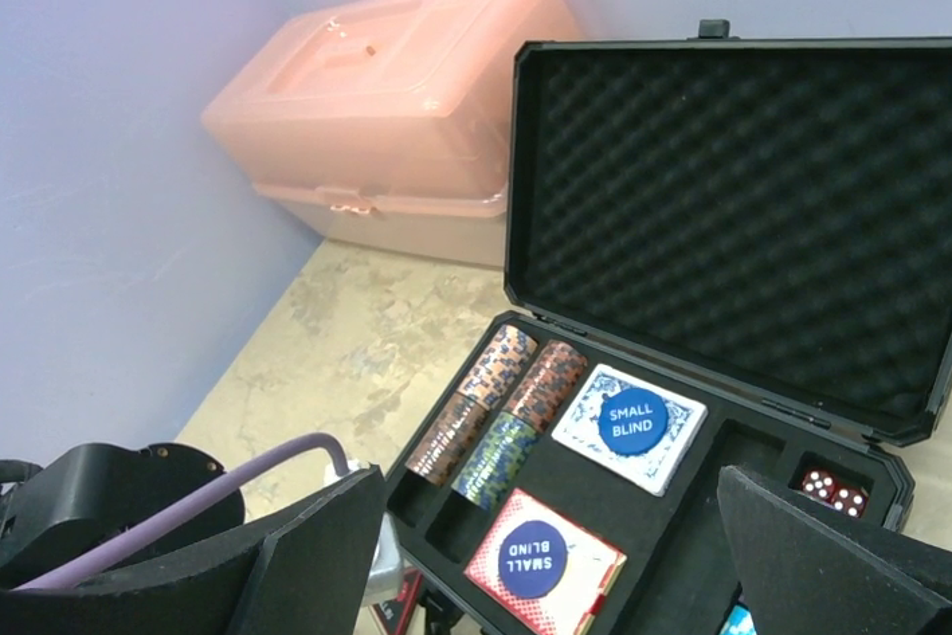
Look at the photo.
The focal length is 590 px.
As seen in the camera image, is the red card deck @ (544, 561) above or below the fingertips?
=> The red card deck @ (544, 561) appears below the fingertips in the camera image.
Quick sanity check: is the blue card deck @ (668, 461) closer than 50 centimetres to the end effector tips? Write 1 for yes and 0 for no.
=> 1
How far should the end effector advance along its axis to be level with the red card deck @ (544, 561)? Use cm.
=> About 8.8 centimetres.
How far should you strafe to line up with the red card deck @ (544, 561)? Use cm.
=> About 0.7 centimetres to the left, I think.
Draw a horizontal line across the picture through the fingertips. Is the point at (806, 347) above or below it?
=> The point at (806, 347) appears above the fingertips in the picture.
